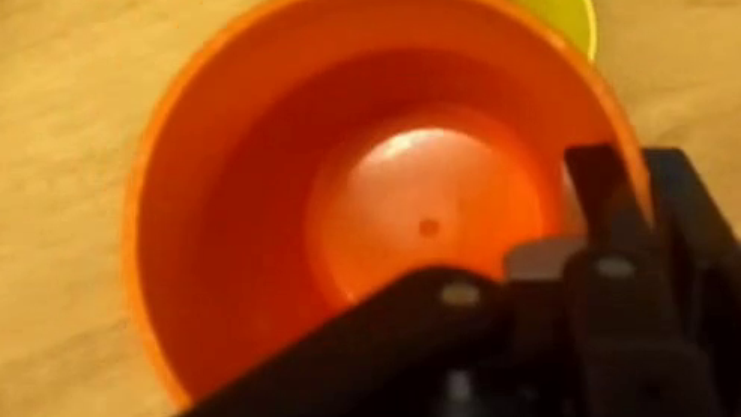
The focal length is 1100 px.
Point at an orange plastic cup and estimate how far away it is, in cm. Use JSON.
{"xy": [368, 121], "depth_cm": 22.1}
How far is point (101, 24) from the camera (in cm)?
47.3
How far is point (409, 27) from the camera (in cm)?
18.7
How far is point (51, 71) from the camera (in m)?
0.475
